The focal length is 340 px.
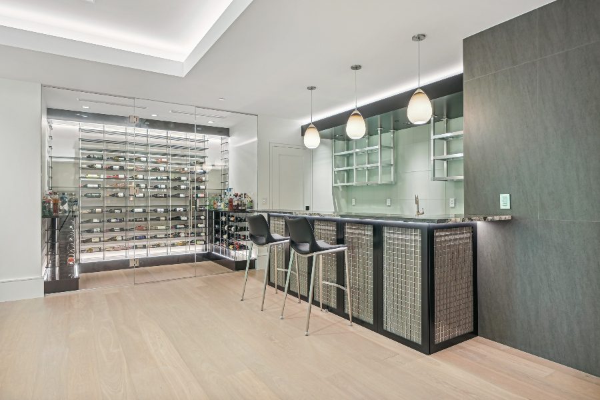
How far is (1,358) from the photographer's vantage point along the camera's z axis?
8.45 ft

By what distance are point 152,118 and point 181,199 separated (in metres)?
1.35

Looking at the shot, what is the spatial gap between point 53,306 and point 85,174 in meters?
1.86

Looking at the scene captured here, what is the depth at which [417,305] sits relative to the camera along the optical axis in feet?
8.86

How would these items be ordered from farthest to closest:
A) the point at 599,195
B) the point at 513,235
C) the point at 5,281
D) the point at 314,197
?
the point at 314,197, the point at 5,281, the point at 513,235, the point at 599,195

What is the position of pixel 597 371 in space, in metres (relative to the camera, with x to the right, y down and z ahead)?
(2.02, 1.16, 2.31)

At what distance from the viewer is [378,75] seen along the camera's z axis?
4180 millimetres

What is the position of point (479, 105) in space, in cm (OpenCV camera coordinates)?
(162, -86, 307)

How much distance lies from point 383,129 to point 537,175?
3.26m

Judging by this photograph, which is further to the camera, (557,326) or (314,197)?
(314,197)

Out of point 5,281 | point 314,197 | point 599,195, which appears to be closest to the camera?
point 599,195

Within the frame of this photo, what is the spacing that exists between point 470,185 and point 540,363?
4.88 ft

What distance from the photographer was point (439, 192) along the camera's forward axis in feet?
16.1

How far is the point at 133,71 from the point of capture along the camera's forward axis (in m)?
3.93

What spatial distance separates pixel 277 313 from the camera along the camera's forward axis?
362 cm

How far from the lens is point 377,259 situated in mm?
3062

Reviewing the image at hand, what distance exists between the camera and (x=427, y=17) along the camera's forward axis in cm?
282

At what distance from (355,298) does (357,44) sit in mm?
2476

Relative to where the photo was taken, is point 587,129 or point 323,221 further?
point 323,221

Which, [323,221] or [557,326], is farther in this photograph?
[323,221]

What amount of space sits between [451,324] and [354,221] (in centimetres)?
120

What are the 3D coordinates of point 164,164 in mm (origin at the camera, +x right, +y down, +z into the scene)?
(-2132, -561, 5344)

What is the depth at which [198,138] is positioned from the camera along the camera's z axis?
5.60 meters
